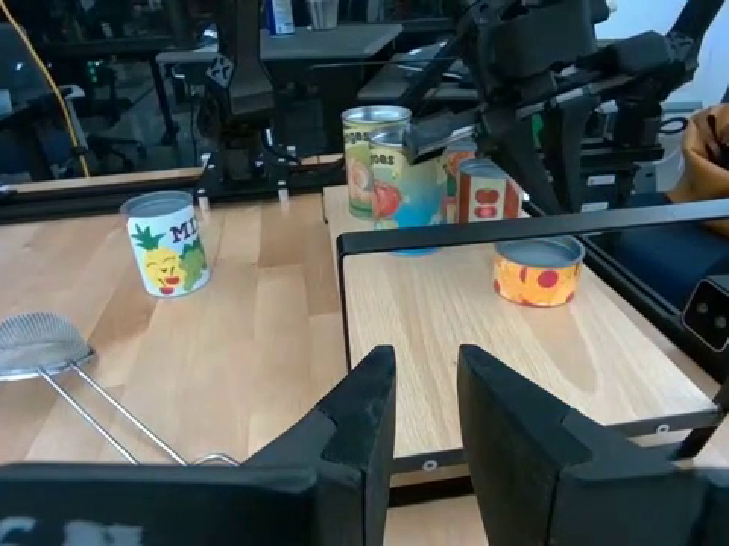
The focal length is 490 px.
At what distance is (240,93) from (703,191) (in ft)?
3.519

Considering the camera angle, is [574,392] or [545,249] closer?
[574,392]

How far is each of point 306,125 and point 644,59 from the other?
0.824m

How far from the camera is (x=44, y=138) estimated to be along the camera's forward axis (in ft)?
6.818

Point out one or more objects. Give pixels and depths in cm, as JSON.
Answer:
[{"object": "shelf", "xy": [526, 357], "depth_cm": 30.6}]

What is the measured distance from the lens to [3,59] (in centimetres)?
235.3

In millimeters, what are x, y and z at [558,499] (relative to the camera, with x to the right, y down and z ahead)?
(23, 27, 57)

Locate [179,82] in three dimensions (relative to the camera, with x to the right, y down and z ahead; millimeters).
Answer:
(-418, -431, 1123)

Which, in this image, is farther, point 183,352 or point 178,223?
point 178,223

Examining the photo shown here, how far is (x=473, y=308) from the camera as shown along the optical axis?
0.356 m

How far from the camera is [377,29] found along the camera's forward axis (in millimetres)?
1357

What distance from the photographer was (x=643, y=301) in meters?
0.425

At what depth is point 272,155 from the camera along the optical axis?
70.6 cm

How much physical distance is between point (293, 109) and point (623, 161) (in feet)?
2.163

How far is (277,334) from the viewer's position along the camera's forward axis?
0.417 metres

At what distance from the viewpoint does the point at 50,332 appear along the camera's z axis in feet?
1.258

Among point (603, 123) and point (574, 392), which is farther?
point (603, 123)

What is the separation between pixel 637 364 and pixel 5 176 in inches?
123.46
